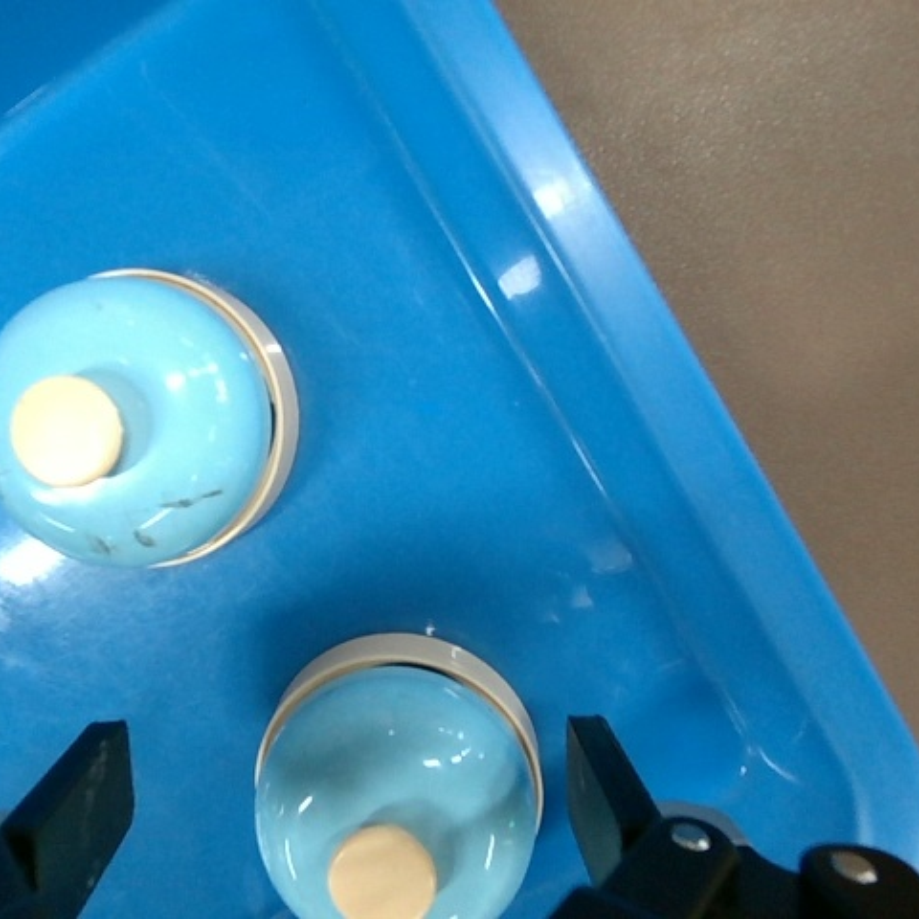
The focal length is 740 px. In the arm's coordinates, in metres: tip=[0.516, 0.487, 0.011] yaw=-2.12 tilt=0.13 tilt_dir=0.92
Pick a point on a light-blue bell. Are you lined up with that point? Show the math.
Light-blue bell: pixel (403, 785)
Spot straight below the gripper: (347, 732)
Error right in the image ≈ 0.014 m
Error up in the image ≈ -0.002 m
Image right, in the arm's axes = (cos(yaw), sin(yaw)) = (cos(-2.12), sin(-2.12)) = (-0.522, -0.853)
Image up, in the arm's axes = (-sin(yaw), cos(yaw)) = (0.853, -0.522)
Move = error right · image right + error up · image up = 0.014 · (-0.522, -0.853) + (-0.002) · (0.853, -0.522) = (-0.009, -0.011) m
Target = tip + move = (0.516, 0.487) + (-0.009, -0.011) = (0.507, 0.476) m
Distance to move = √((-0.009)² + (-0.011)²) = 0.014 m
Lined up (within 0.02 m)? 0.014 < 0.02, so yes
